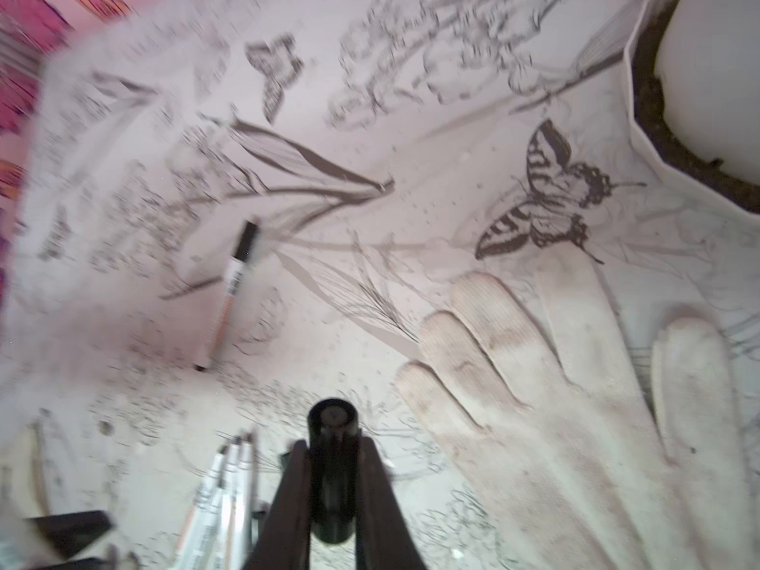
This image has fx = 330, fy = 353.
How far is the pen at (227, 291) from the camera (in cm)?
28.4
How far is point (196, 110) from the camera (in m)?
0.368
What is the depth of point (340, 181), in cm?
27.1
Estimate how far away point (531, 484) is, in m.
0.184
